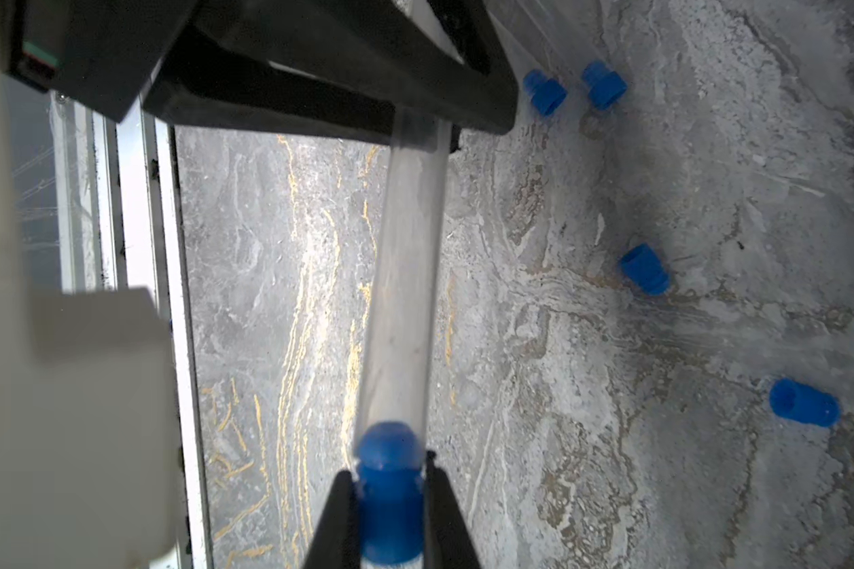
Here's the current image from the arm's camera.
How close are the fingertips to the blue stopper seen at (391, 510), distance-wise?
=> 13mm
